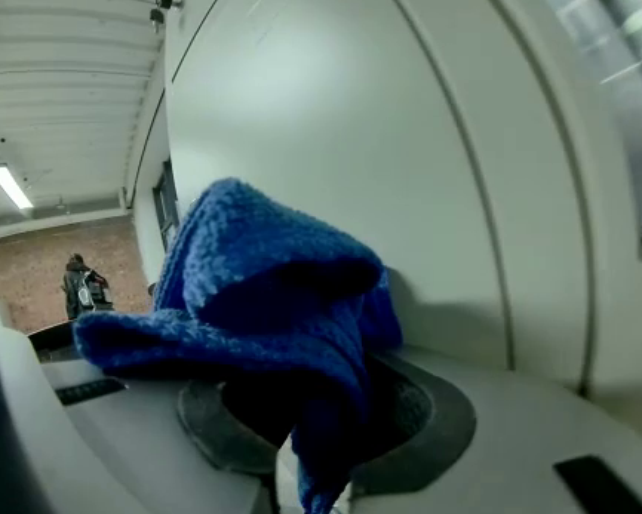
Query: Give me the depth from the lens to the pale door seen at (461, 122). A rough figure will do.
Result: About 6 cm.
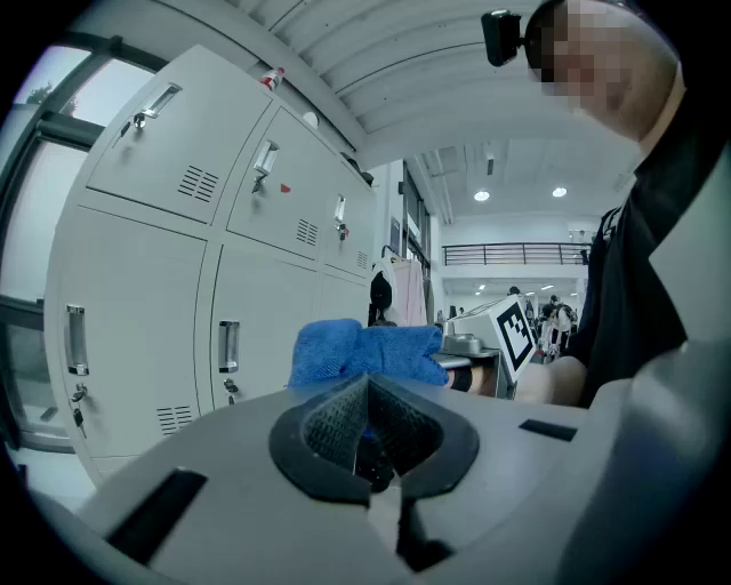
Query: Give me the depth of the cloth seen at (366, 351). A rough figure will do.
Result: About 10 cm.
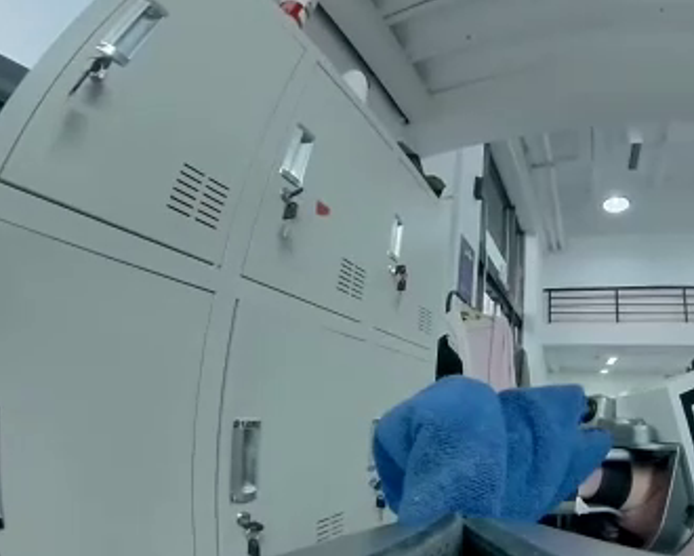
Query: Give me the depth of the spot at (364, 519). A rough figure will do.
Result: About 51 cm.
